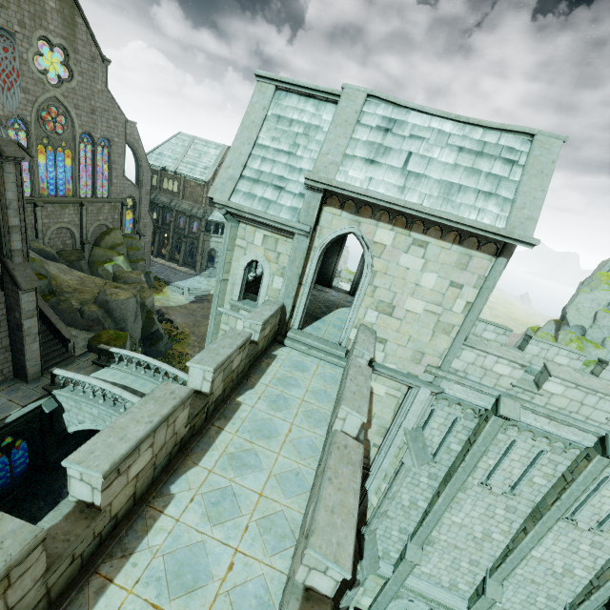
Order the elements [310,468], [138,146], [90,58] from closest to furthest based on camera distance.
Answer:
1. [310,468]
2. [90,58]
3. [138,146]

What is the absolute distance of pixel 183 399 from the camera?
18.5ft

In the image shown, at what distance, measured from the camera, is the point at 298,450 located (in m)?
7.27

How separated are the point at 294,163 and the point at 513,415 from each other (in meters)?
11.3

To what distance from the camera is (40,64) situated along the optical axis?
31.6 meters

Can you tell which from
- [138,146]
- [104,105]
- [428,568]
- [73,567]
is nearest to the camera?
[73,567]

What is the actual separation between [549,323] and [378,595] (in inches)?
1903

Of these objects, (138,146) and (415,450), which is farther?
(138,146)

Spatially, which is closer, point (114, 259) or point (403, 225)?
point (403, 225)

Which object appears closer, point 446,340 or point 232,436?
point 232,436

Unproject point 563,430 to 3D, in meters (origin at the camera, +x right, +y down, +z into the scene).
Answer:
(8.89, 4.31, 10.48)

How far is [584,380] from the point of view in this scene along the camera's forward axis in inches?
395

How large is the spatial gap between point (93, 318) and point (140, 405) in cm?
2251

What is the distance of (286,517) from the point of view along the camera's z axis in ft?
19.0

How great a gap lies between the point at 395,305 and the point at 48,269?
93.3ft

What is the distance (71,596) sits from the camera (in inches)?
160

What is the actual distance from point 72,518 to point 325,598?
3.65 meters

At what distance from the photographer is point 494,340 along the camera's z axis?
13.4 m

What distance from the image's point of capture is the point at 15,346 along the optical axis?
16844mm

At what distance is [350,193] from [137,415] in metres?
7.88

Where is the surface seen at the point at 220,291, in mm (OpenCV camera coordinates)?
(-3338, -547, 12070)

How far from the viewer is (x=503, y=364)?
10.3m

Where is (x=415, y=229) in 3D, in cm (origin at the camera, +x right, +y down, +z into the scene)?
(351, -242, 973)
